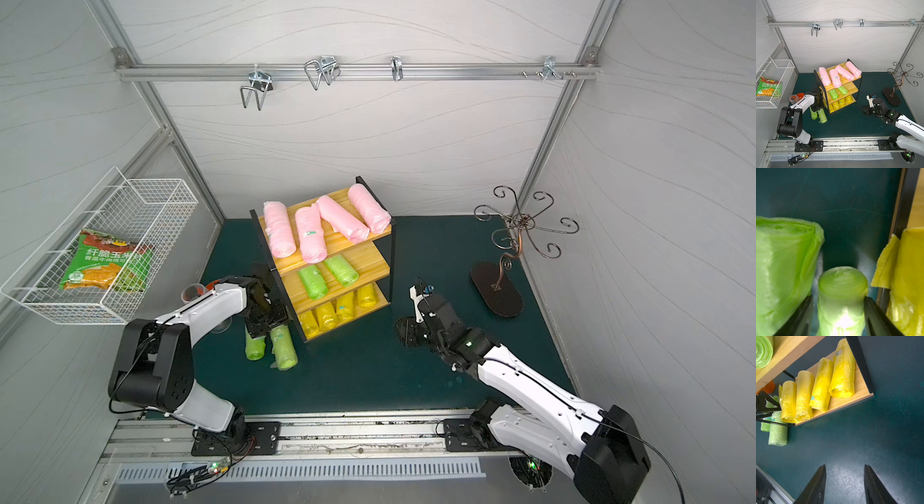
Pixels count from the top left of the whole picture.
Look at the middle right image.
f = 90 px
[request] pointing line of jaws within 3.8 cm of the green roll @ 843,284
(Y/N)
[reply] Y.
